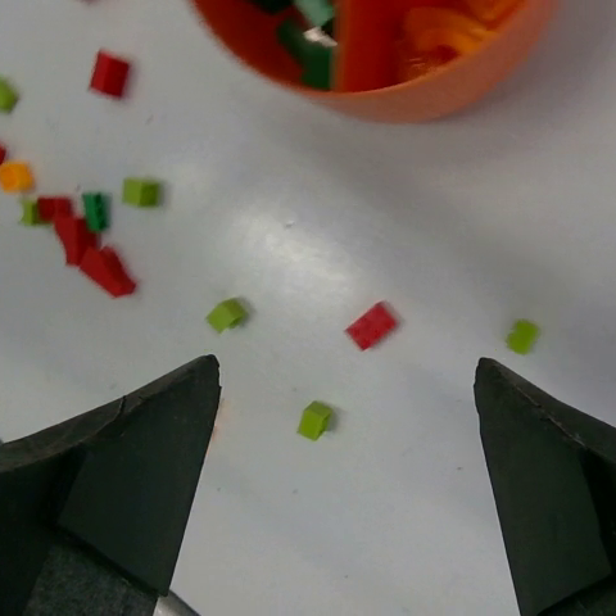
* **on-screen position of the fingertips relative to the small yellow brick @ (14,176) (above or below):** below
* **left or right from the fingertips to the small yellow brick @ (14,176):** left
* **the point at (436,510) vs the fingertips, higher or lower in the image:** lower
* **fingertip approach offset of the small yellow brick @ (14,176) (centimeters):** 19.3
